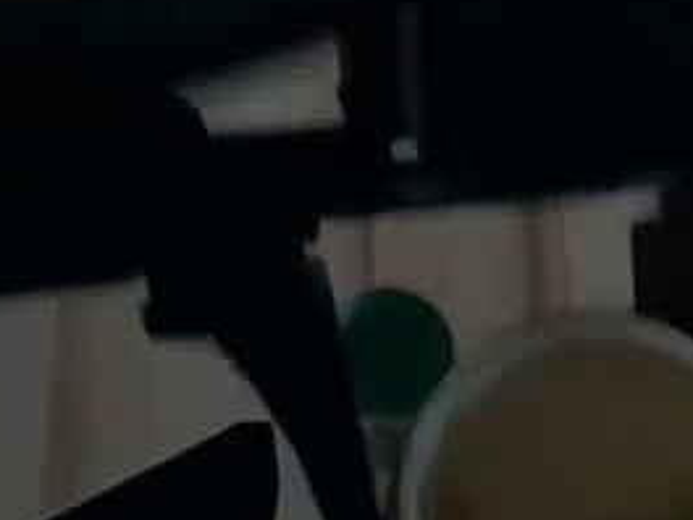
Determine whether pixel (x=53, y=379) is located at a distance greater than 63 centimeters from the camera. no
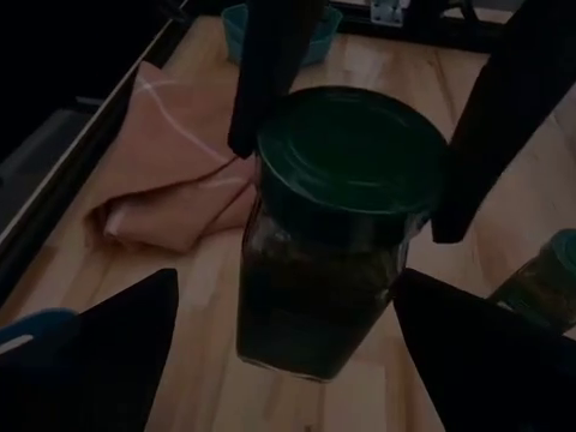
Determine whether pixel (x=359, y=209) is located at a distance greater than 10 centimeters from the camera. no
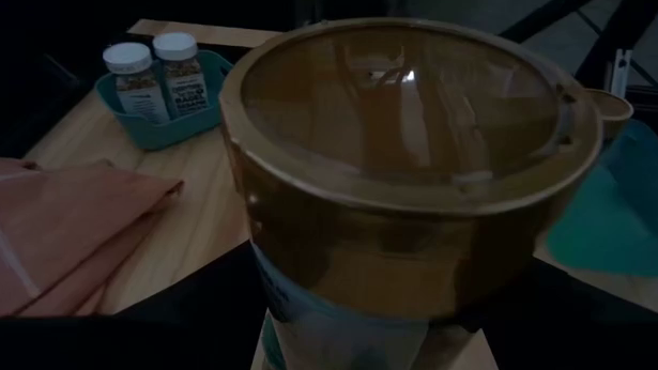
Determine whether pixel (x=178, y=233) is located at a distance greater than 15 centimeters from the camera. yes
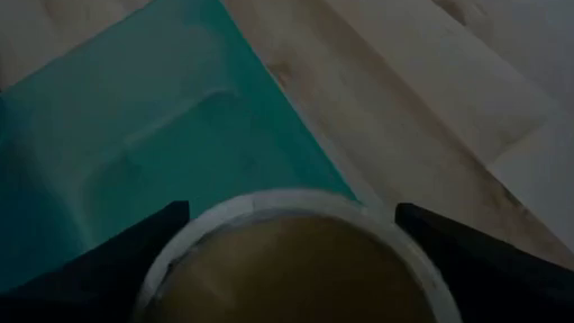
Determine whether pixel (x=235, y=185) is located at a distance greater than 10 centimeters from the camera. yes
